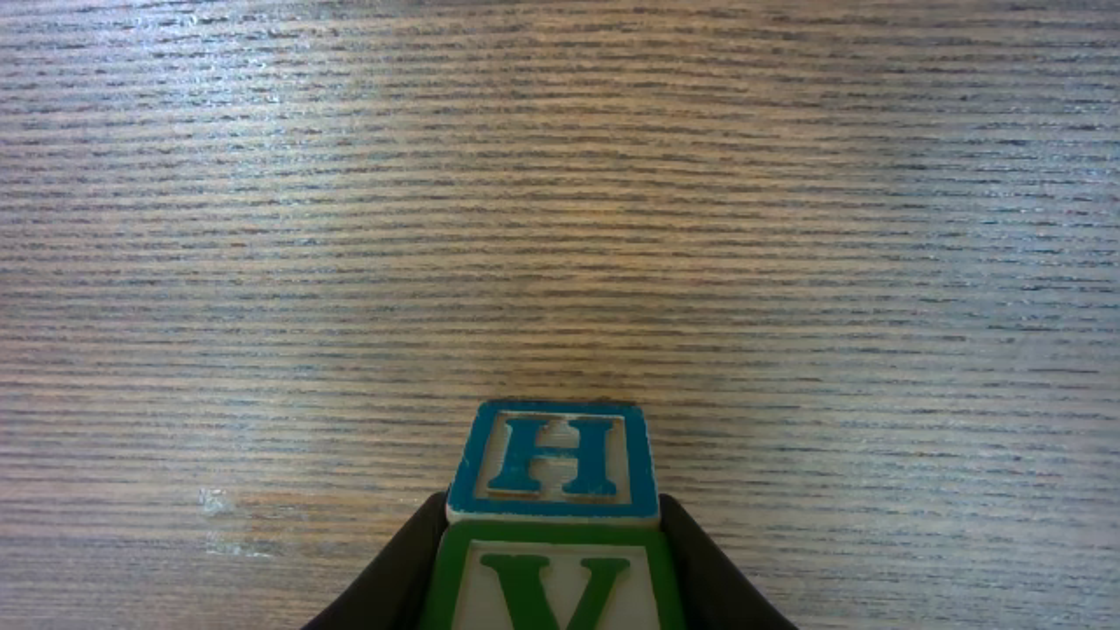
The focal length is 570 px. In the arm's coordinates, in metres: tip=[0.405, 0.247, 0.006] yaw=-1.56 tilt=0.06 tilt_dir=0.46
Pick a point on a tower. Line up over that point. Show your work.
Tower: at (553, 480)
Going straight down, the gripper lands at: (556, 462)
Error right in the picture ≈ 0.001 m
Error up in the picture ≈ 0.014 m, ignoring height (the point only appears below the landing spot because of the viewpoint)
Picture right, in the arm's axes = (cos(yaw), sin(yaw)) = (cos(-1.56), sin(-1.56)) = (0.011, -1.000)
Picture up, in the arm's axes = (-sin(yaw), cos(yaw)) = (1.000, 0.011)
Move = error right * picture right + error up * picture up = 0.001 * (0.011, -1.000) + 0.014 * (1.000, 0.011) = (0.014, -0.001) m
New position = tip + move = (0.405, 0.247) + (0.014, -0.001) = (0.419, 0.246) m
Length of the move = sqrt(0.014^2 + (-0.001)^2) = 0.014 m
Lined up before moving (within 0.02 m)? 0.014 < 0.02, so yes
